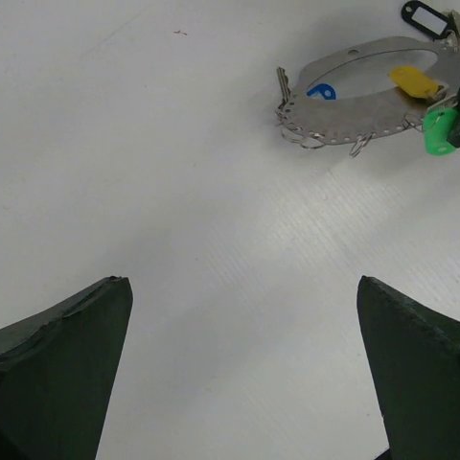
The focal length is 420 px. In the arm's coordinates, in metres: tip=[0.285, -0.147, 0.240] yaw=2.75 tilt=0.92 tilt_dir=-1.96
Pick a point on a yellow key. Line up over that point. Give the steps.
Yellow key: at (408, 77)
Where the gripper would land: (247, 264)
Gap right in the image: about 0.123 m
Gap up in the image: about 0.145 m
Image right, in the arm's axes = (cos(yaw), sin(yaw)) = (cos(2.75), sin(2.75)) = (-0.924, 0.382)
Image up, in the arm's axes = (-sin(yaw), cos(yaw)) = (-0.382, -0.924)
Move = gap right * image right + gap up * image up = 0.123 * (-0.924, 0.382) + 0.145 * (-0.382, -0.924) = (-0.169, -0.087) m
Goal = tip + move = (0.285, -0.147) + (-0.169, -0.087) = (0.116, -0.234) m
Distance to move = sqrt((-0.169)^2 + (-0.087)^2) = 0.190 m
Lined up before moving (within 0.02 m)? 0.190 >= 0.02, so no
